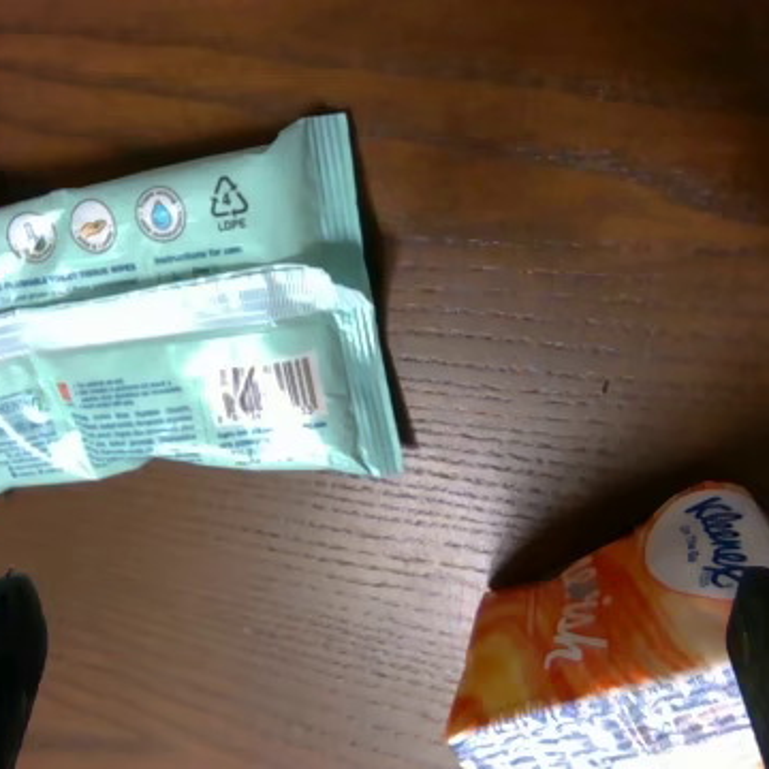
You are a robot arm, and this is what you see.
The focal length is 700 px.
In mm, how far is the orange pocket tissue pack from the fingertips along x, y and z, given camera axes x forward, y right, z down? Positive values mean it lies in that axis's positive direction from the fingertips. [29, 40, 21]
How far is the barcode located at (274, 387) from the fingertips along the camera's axes (x forward, y right, z down)? Express x, y, z in mm as the signed offset from the fingertips to it. [73, -24, -33]
Using the camera's axis convention (x forward, y right, z down), give the vector in mm that goes from the gripper's fingertips to the teal packet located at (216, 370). [74, -38, -37]
